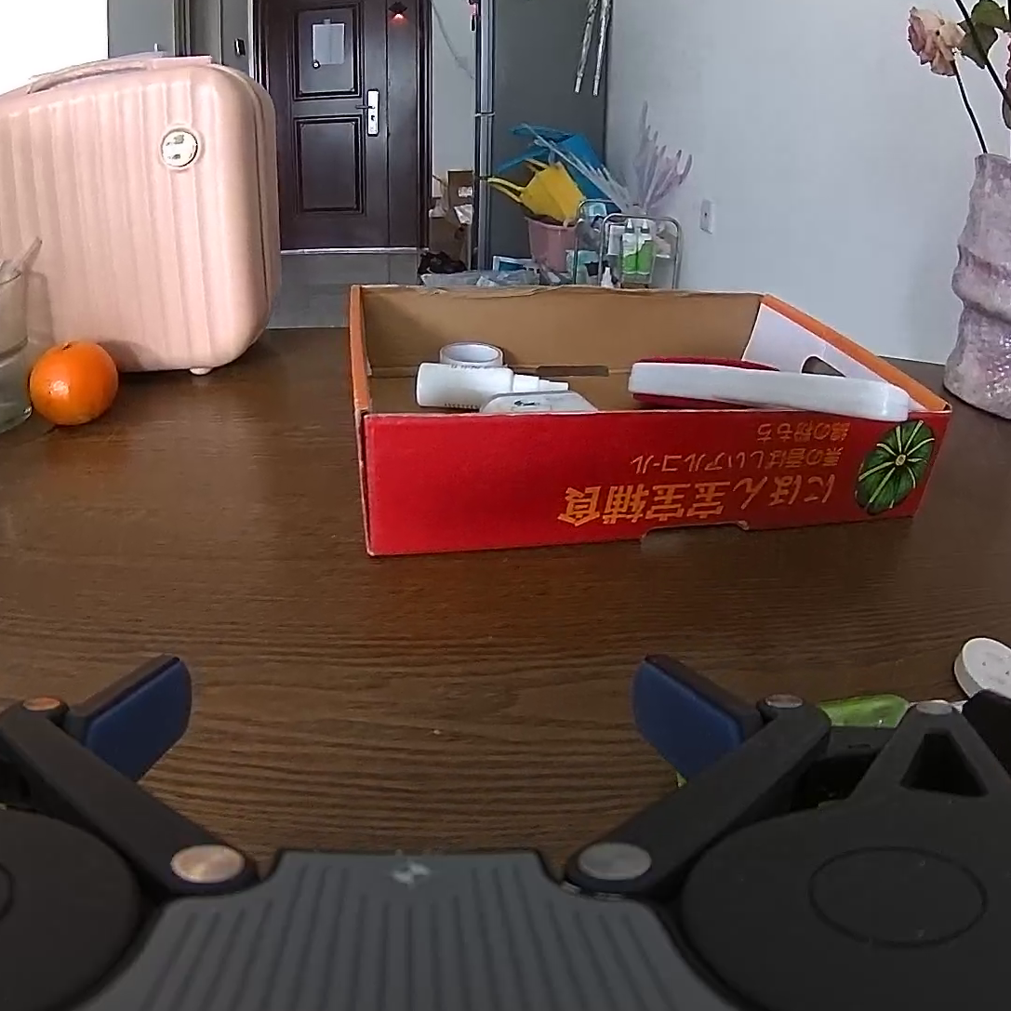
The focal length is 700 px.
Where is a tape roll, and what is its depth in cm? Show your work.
Position in the image: (472, 355)
Endpoints: (440, 355), (503, 355)
Size in pixels = 503 − 440 = 63 px
Physical size ≈ 4.5 cm
Distance = focal length × physical size / size in pixels = 700 × 4.5 / 63 = 50.0 cm
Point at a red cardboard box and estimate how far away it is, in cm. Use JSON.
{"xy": [642, 485], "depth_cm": 30.6}
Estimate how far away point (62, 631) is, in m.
0.266
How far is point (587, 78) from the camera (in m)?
2.545
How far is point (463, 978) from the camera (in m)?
0.044
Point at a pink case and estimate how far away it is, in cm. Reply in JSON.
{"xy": [93, 216], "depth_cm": 43.4}
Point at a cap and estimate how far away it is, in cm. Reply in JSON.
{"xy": [991, 667], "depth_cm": 21.8}
